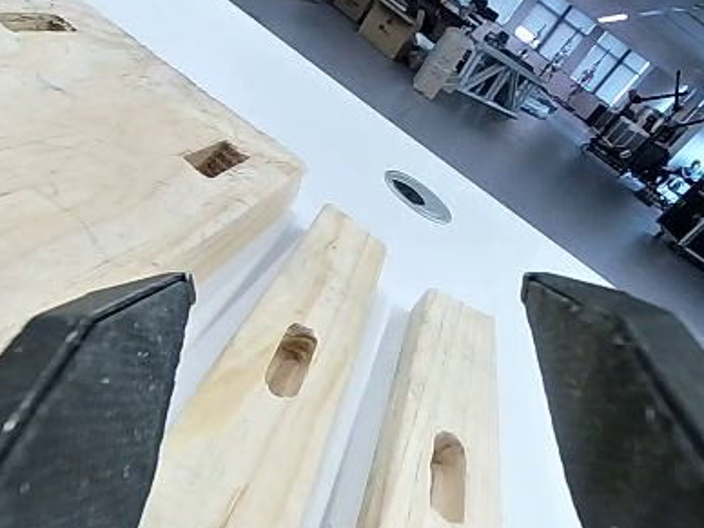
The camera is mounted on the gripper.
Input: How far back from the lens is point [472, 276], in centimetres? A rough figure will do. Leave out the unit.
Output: 34
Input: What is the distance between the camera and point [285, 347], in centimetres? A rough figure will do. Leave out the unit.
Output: 17
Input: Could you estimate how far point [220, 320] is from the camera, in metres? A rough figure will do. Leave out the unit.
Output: 0.18
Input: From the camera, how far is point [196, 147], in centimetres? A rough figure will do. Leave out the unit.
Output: 21
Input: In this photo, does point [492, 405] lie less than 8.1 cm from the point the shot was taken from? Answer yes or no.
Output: No.
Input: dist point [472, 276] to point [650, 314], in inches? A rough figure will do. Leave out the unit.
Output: 11
